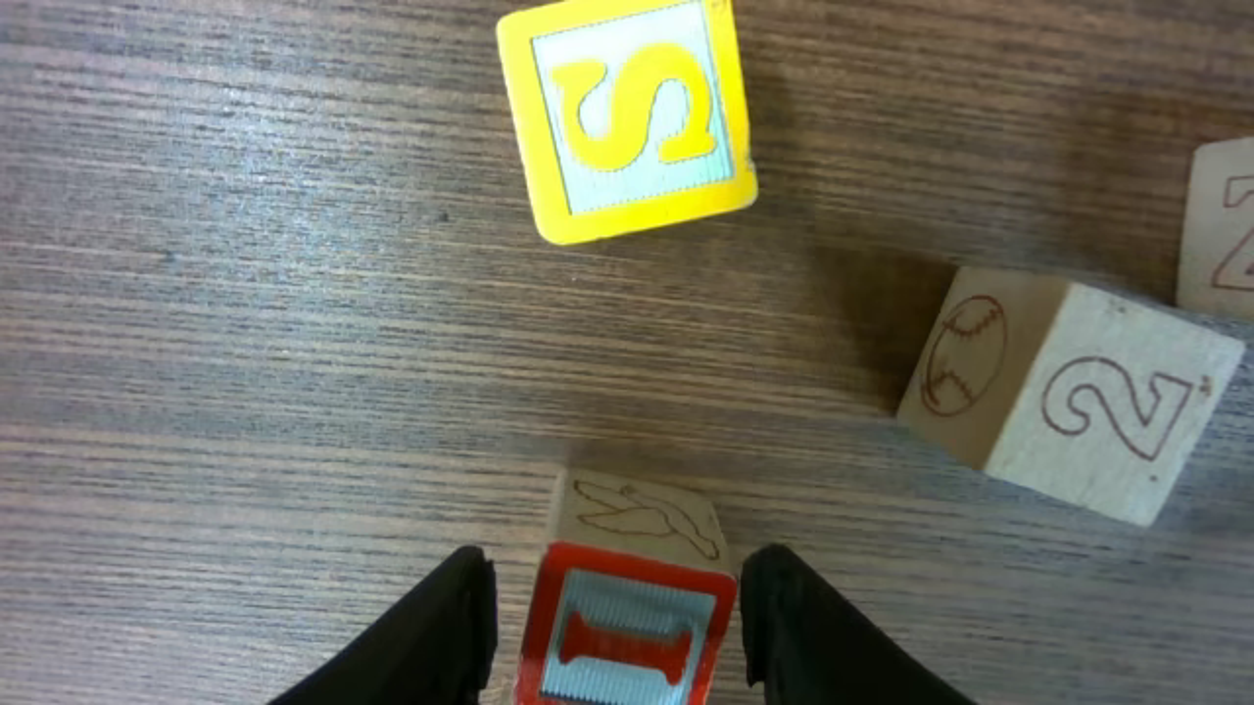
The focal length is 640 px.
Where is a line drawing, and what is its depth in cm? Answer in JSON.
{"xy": [1090, 373], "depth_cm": 9.1}
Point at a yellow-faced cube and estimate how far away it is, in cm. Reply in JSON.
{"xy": [624, 81], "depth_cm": 8.3}
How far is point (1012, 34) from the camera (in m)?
0.111
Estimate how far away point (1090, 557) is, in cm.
12.9
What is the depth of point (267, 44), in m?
0.109
